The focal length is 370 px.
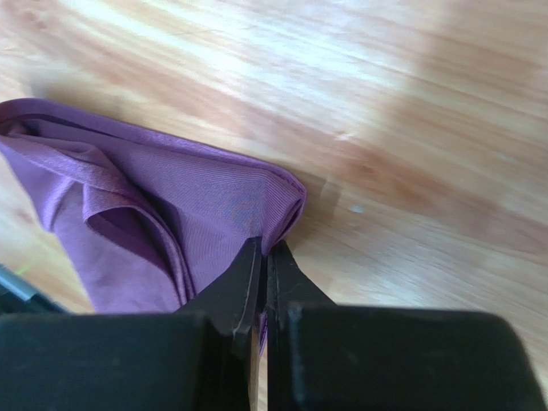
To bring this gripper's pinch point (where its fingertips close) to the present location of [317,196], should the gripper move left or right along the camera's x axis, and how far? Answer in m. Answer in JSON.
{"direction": "right", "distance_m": 0.020}

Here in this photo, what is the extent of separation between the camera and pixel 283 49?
105 mm

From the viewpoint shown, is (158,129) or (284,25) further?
(158,129)

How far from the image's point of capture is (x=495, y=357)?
0.032 meters

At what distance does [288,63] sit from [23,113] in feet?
0.442

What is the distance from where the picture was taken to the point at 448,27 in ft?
0.278

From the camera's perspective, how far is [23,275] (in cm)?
34.4

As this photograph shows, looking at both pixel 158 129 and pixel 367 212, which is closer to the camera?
pixel 367 212

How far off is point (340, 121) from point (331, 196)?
27mm

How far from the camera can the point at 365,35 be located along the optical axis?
0.307 feet

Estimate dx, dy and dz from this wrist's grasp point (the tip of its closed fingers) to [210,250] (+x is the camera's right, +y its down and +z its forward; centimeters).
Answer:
(-2.4, 0.4, 1.7)

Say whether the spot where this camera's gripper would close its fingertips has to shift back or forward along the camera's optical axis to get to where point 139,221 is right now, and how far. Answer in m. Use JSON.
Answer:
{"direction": "forward", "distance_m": 0.026}

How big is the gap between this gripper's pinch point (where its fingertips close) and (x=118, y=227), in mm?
71

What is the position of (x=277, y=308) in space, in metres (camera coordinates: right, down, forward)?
(0.001, 0.022, 0.079)

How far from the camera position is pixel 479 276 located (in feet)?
0.384

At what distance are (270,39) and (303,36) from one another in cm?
1.0

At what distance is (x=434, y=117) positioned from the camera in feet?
0.318

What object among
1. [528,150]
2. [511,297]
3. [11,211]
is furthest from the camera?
[11,211]

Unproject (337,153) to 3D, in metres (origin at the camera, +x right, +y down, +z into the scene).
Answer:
(0.020, -0.016, 0.116)

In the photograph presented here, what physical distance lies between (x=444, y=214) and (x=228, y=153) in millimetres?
75

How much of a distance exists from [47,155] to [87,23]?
5.9cm

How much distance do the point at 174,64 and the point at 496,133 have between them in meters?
0.101

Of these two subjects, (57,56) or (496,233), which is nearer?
(496,233)

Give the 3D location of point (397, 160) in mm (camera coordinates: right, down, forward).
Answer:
(36, -13, 108)

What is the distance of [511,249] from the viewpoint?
0.107 metres

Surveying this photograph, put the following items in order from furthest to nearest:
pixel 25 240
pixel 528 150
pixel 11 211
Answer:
1. pixel 25 240
2. pixel 11 211
3. pixel 528 150

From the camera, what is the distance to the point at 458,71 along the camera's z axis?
0.089 meters
